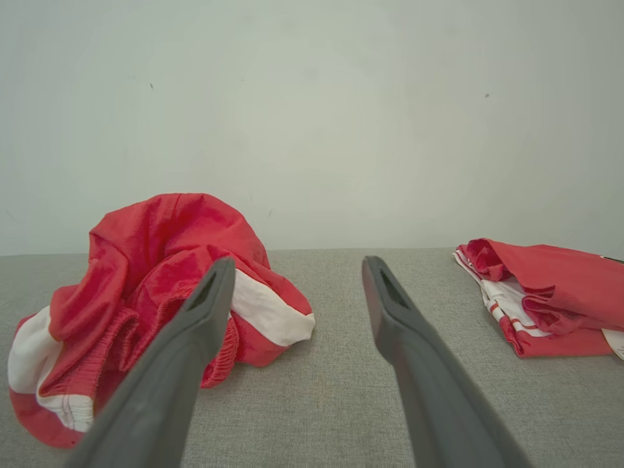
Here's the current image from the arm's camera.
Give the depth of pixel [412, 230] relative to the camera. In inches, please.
roughly 24.3 inches

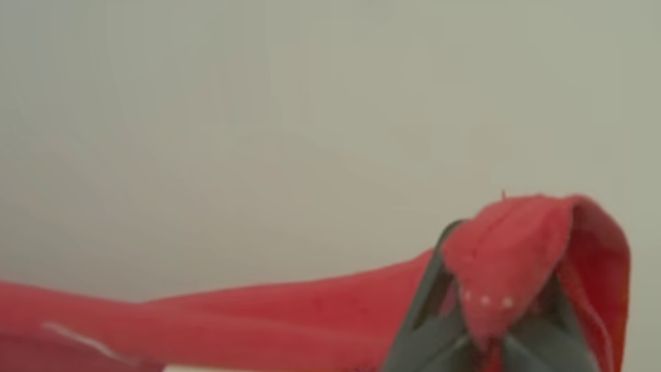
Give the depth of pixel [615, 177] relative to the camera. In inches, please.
roughly 7.8 inches

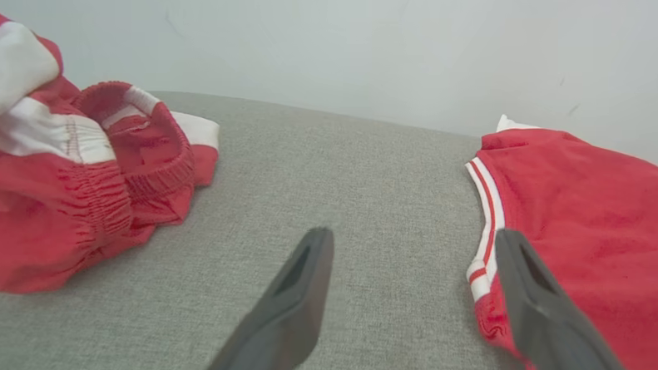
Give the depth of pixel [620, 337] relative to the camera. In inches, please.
roughly 7.0 inches

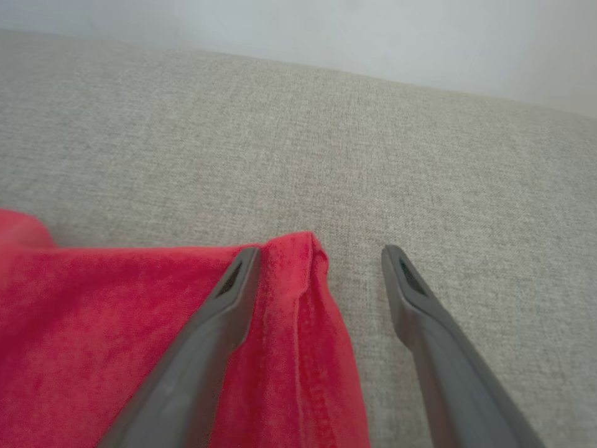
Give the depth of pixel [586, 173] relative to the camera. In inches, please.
roughly 6.3 inches

